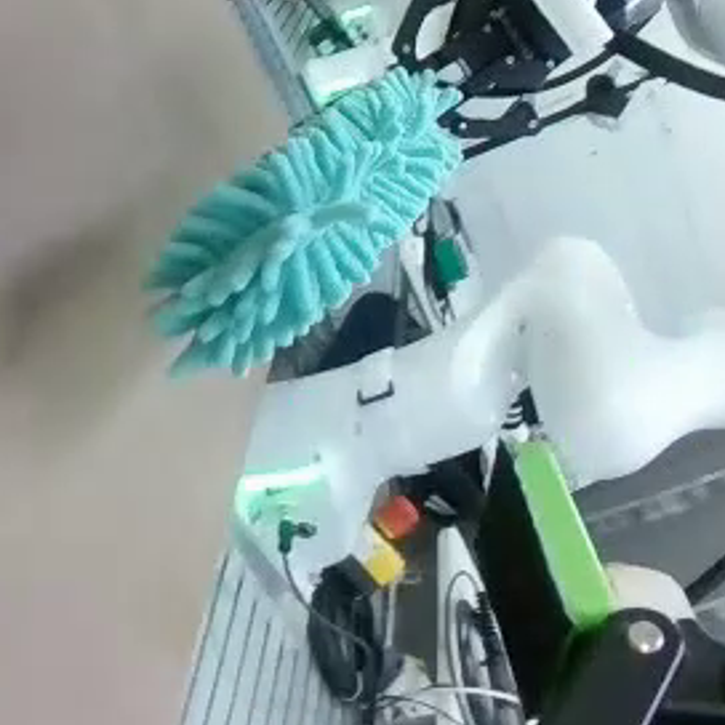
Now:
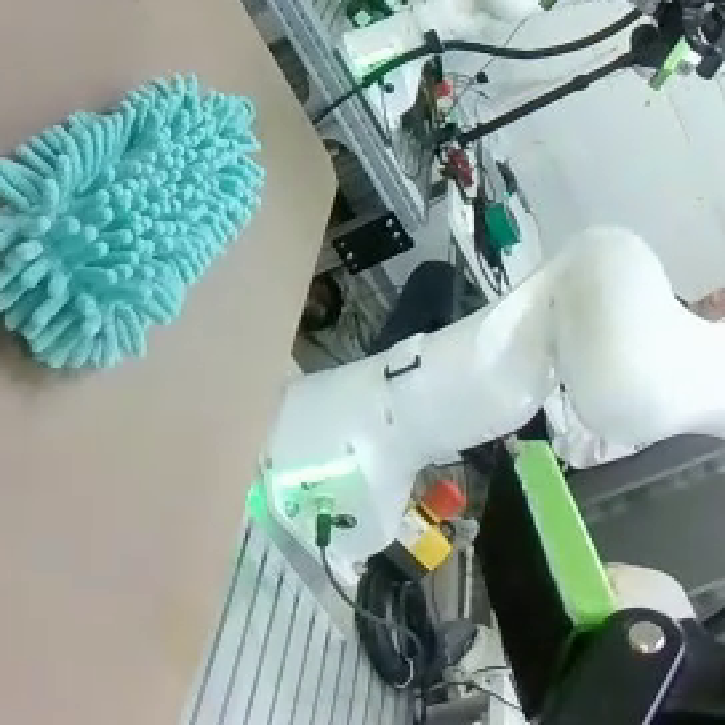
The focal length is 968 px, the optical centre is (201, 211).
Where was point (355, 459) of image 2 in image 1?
[321, 468]
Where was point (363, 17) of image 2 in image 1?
[327, 46]
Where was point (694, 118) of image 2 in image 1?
[638, 172]
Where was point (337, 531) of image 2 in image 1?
[298, 539]
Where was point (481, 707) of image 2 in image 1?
out of view
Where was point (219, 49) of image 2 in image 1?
[214, 53]
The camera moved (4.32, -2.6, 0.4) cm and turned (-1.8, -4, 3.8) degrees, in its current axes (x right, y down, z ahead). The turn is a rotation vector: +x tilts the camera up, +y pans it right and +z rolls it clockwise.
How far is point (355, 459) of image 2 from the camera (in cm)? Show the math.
In image 1: (321, 468)
Lens distortion: too large to triangulate
Depth ≈ 83.3 cm
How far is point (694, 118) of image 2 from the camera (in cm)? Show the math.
In image 1: (638, 172)
Lens distortion: too large to triangulate
Depth ≈ 310.3 cm
